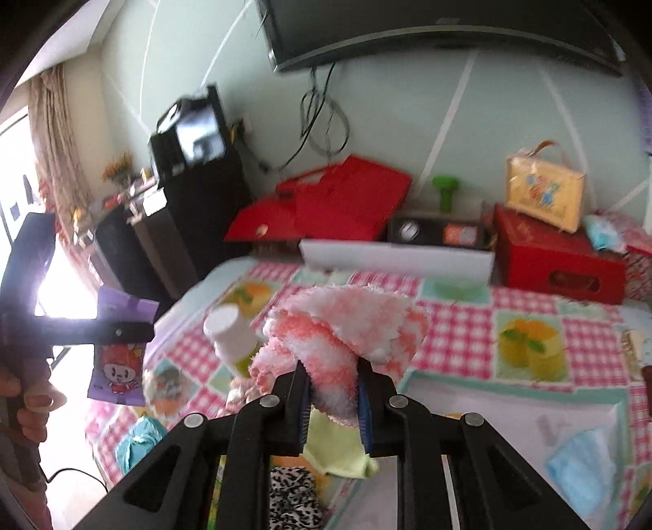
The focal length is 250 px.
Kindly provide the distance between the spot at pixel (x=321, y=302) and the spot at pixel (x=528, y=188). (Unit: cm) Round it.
They're about 58 cm apart.
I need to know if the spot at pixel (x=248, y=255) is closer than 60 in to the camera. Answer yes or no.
yes
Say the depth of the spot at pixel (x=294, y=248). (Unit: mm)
Estimated at 746 mm.
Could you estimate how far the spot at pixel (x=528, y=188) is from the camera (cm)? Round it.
Somewhere near 40 cm.
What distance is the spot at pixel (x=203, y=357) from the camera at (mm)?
It's about 362 mm away.
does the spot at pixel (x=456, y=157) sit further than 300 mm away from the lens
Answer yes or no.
yes
